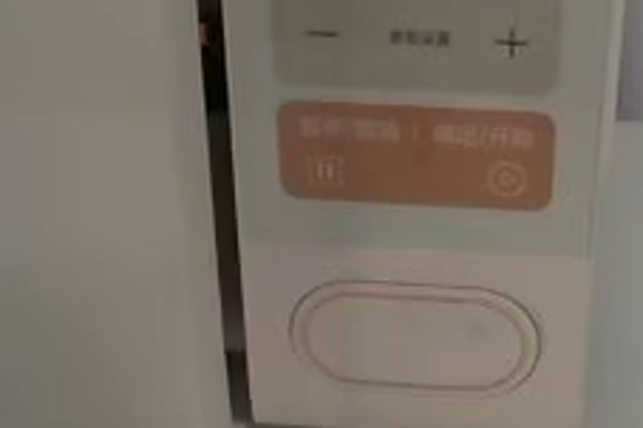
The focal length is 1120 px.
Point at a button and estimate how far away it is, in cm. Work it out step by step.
Position in the image: (378, 335)
Endpoints: (292, 328), (540, 347)
Apparent span = √((540 - 292)² + (347 - 328)²) = 249 px
Real span ≈ 5.8 cm
Depth = focal length · real span / apparent span = 1120 · 5.8 / 249 = 26.1 cm
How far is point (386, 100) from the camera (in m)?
0.233
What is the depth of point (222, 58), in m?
0.235
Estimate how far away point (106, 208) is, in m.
0.240
